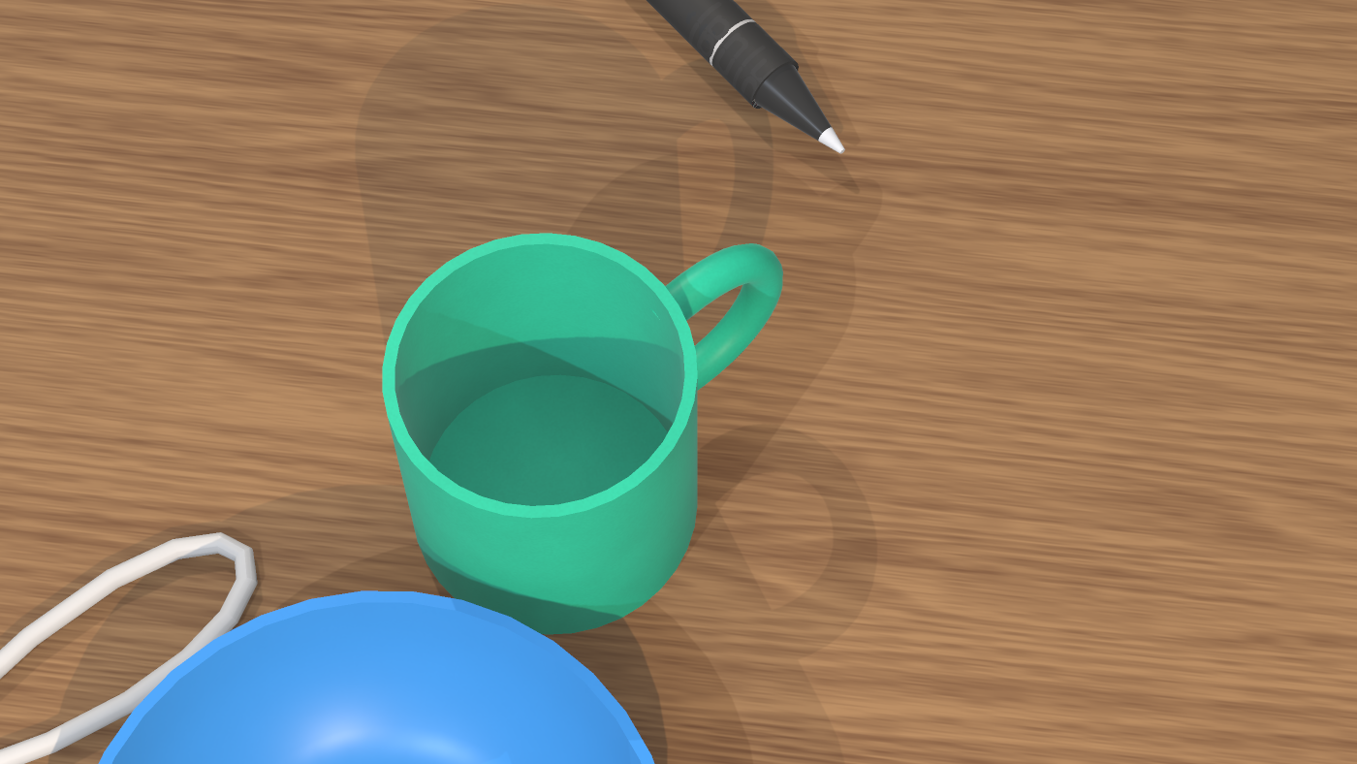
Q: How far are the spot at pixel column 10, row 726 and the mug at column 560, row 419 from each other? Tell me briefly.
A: Approximately 16 cm.
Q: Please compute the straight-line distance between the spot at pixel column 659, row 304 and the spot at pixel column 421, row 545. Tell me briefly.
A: roughly 10 cm
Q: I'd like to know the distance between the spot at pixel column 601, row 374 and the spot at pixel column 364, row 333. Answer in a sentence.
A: That's roughly 7 cm.
